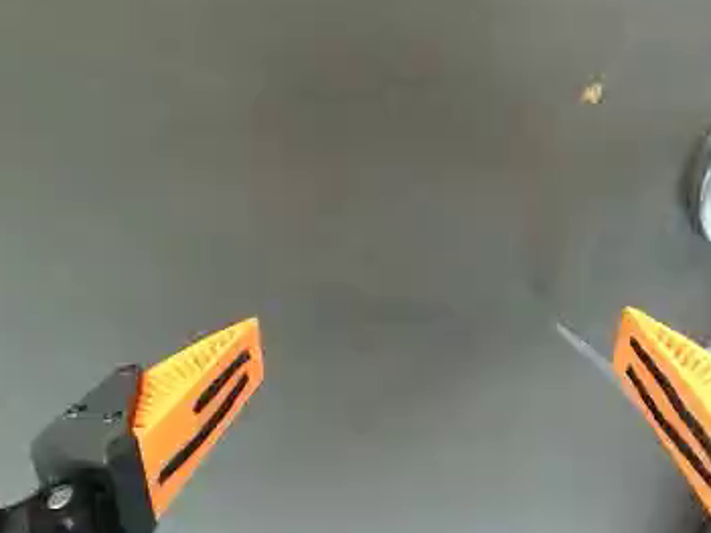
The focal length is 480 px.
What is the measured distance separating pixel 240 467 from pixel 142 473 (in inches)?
7.07

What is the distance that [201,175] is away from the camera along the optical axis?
0.189 metres

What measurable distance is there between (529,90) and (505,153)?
0.025 metres

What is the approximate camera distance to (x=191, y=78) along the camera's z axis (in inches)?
6.60

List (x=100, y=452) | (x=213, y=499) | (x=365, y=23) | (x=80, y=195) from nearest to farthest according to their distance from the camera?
(x=100, y=452), (x=365, y=23), (x=80, y=195), (x=213, y=499)

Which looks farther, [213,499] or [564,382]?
[213,499]

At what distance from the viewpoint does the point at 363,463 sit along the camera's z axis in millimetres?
296

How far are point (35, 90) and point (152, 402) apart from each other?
0.113m

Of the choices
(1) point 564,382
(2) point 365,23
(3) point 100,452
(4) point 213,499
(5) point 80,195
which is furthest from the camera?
(4) point 213,499

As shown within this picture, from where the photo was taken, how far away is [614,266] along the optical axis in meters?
0.207

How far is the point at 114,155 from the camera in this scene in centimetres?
18.6

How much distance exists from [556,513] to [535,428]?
10.0 centimetres

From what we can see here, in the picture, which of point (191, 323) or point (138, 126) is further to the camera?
point (191, 323)

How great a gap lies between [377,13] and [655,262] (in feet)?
0.534

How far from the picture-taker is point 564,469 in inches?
11.83

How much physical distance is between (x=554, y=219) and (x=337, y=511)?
0.238 meters

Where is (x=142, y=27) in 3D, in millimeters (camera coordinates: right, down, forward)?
(-67, -77, 159)

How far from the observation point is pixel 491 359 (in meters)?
0.244

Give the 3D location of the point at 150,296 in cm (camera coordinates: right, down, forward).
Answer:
(-8.7, 1.2, 22.6)

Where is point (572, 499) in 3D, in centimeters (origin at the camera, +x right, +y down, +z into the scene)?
(14.6, 15.6, 32.1)

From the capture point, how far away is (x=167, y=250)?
8.30 inches

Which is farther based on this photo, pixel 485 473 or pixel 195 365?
pixel 485 473

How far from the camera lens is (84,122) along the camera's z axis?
179mm
